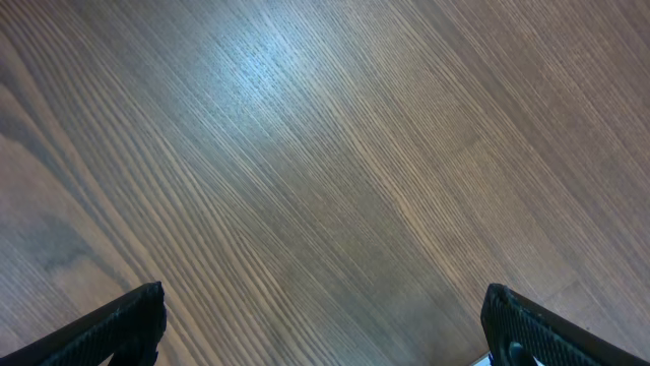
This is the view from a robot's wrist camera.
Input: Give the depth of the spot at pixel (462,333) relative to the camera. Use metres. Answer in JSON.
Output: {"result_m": 0.301}
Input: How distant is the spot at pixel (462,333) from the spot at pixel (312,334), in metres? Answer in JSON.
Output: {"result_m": 0.138}
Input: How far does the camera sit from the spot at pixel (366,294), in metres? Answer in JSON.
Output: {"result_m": 0.294}
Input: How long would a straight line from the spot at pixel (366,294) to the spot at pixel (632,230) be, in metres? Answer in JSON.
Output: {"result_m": 0.259}
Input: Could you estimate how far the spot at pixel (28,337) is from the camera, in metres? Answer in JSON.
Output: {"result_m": 0.279}
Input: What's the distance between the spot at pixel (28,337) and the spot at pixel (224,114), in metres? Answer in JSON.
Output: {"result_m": 0.253}
